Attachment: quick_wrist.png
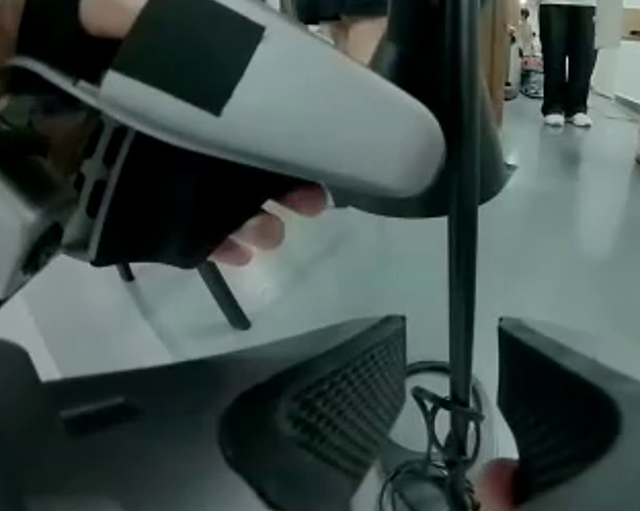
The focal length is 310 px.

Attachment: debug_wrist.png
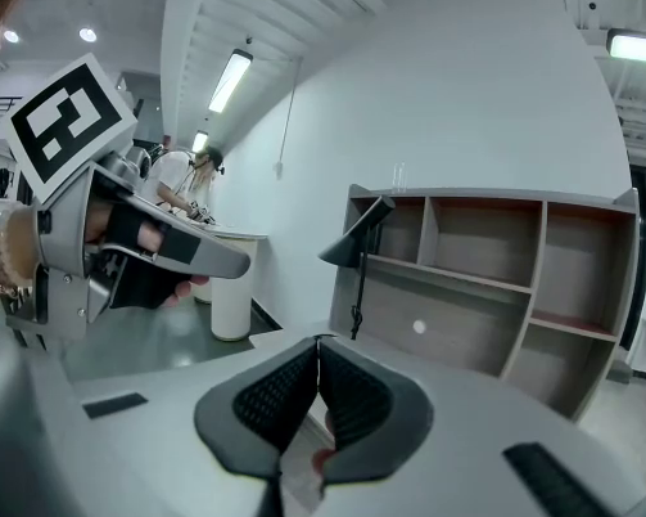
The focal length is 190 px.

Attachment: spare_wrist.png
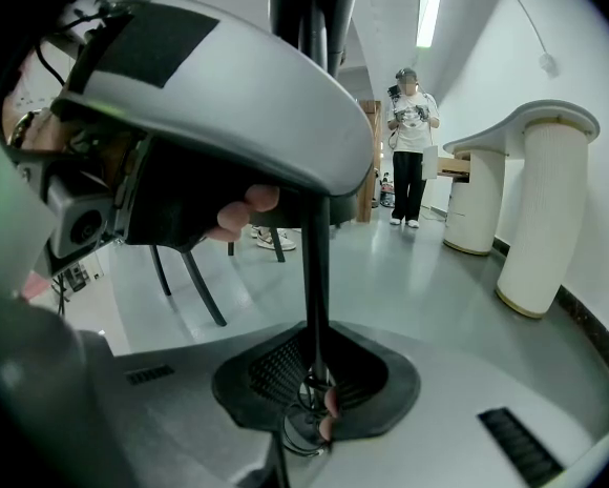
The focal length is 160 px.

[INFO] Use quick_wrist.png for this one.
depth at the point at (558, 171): 847 mm.
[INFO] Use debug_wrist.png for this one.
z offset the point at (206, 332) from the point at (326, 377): 1144 mm.
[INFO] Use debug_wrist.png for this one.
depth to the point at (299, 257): 1243 mm.
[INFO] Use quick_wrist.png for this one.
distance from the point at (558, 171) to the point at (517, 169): 158 mm.
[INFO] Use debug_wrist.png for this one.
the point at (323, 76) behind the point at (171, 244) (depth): 1021 mm.
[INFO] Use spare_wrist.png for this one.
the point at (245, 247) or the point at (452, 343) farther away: The point at (245, 247).
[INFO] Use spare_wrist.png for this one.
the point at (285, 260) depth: 836 mm.
